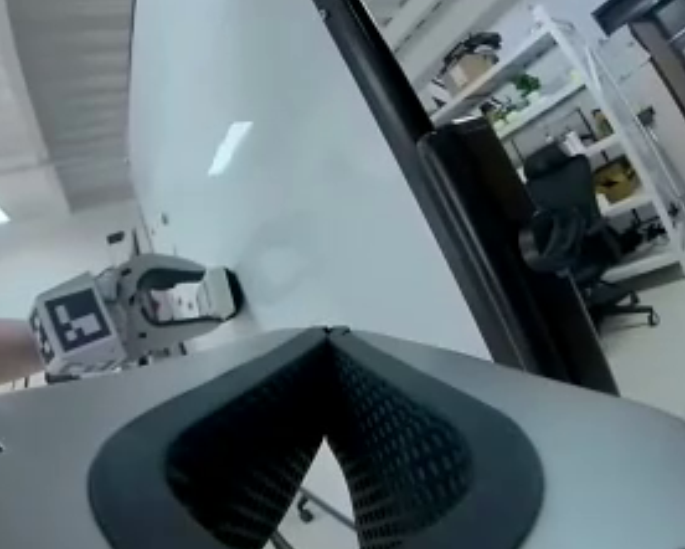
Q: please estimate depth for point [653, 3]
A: about 2.343 meters
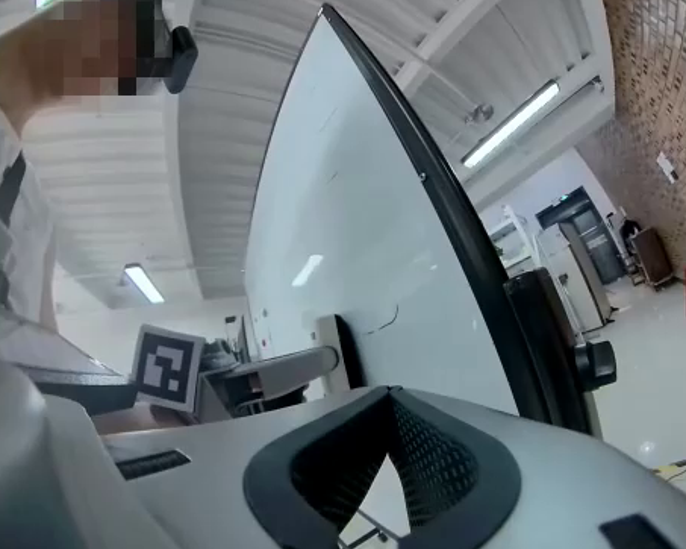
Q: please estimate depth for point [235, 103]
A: about 1.516 meters
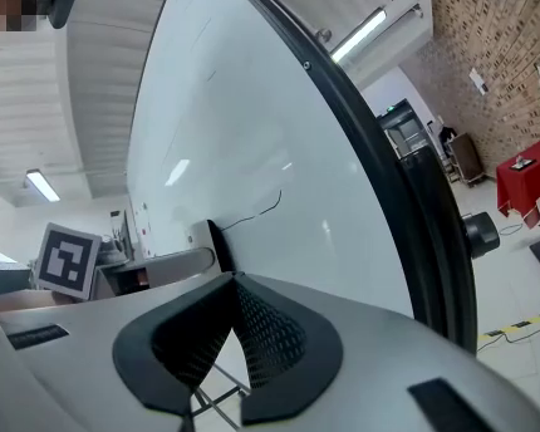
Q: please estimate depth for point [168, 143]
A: about 0.351 meters
